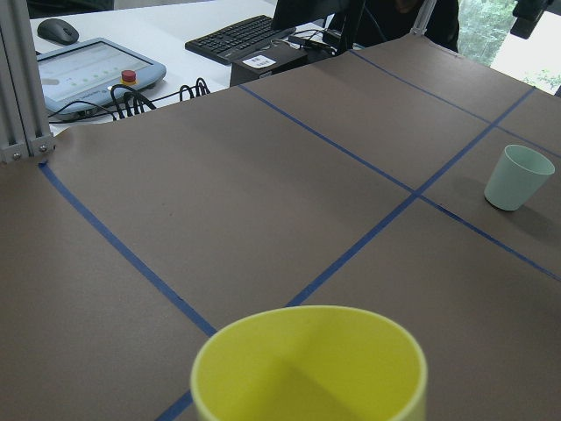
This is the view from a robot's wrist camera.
Operator: Which sits in front relative to the camera, the keyboard seen at (241,37) or the tablet seen at (87,71)?
a) the keyboard
b) the tablet
Robot: b
Operator: Which object has the greater depth, the spot at (331,403) or the metal post seen at (22,80)?
a) the metal post seen at (22,80)
b) the spot at (331,403)
Robot: a
Operator: The spot at (137,366) — depth?
a) 27.3 in
b) 7.2 in
c) 53.2 in
d) 14.0 in
Robot: d
